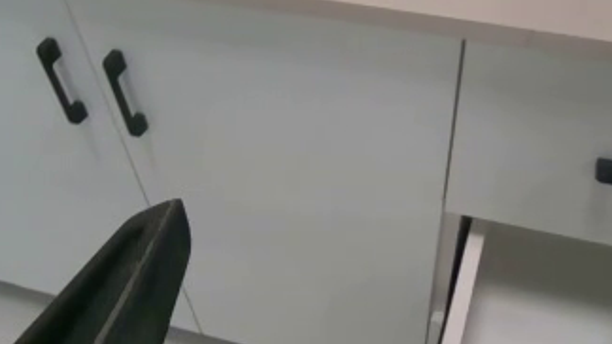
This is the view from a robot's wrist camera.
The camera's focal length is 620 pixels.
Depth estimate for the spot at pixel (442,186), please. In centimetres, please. I'd say 65.4 cm.
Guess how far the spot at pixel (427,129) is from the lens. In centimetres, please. Depth: 60.9 cm.
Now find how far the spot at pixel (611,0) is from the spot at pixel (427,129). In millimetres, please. Somewhere around 195 mm.
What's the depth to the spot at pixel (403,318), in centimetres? Looks like 85.2 cm.
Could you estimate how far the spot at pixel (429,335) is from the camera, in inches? Maybe 33.9 in.
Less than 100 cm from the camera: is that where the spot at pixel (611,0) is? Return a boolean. True
